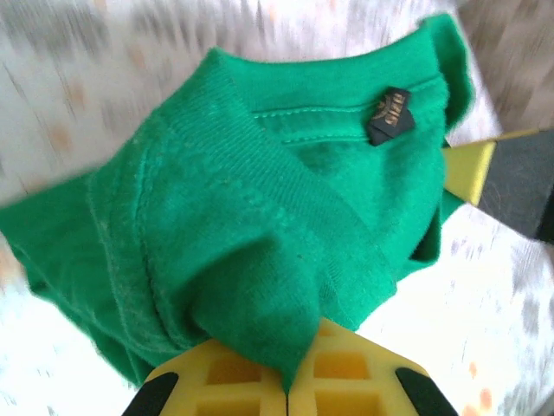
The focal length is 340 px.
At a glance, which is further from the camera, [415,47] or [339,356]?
[415,47]

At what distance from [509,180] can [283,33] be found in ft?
1.00

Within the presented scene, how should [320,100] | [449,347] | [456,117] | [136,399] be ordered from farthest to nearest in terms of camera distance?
[449,347] → [456,117] → [320,100] → [136,399]

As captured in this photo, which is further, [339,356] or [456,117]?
[456,117]

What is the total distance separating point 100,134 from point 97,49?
2.89 inches

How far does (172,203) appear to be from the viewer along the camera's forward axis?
82 millimetres

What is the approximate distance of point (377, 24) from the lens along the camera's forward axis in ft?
1.64

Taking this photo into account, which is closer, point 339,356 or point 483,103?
point 339,356

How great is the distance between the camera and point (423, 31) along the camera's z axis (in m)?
0.14

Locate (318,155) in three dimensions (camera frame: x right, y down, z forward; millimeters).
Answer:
(14, -19, 121)

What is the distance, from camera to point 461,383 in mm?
384

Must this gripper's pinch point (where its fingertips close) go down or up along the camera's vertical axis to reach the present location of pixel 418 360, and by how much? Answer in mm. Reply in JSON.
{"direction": "down", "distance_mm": 127}

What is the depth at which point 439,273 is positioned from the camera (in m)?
0.41

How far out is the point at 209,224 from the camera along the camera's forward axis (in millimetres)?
82

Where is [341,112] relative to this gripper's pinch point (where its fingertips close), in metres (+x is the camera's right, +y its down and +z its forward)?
(0.022, -0.072, 0.037)

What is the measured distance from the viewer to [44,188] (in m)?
0.22

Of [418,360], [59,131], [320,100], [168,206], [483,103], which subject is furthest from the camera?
[483,103]

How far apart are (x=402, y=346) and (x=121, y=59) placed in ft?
1.24

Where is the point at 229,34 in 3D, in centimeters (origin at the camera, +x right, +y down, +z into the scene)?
(-5.1, -17.7, 34.1)

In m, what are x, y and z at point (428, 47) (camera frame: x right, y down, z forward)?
(0.065, -0.071, 0.147)

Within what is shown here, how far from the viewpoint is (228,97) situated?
9.5 cm

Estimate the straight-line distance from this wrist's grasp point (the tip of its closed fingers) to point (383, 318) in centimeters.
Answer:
28.4

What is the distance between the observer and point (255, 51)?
0.35 m

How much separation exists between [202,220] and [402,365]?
0.05 meters

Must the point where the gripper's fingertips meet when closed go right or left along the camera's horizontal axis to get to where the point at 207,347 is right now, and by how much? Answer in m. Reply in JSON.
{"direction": "left", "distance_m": 0.018}

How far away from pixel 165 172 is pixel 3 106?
21.5 cm

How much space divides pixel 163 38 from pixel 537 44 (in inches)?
26.07
